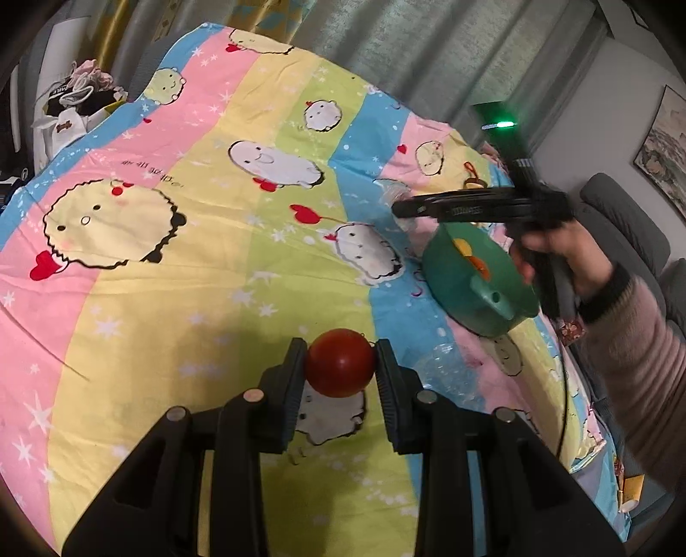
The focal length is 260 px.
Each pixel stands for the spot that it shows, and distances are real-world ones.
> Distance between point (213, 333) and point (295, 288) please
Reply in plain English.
It comes to 3.4 in.
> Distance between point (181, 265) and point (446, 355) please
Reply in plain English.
It comes to 10.6 in.
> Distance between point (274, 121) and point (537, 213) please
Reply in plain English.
It comes to 18.7 in.
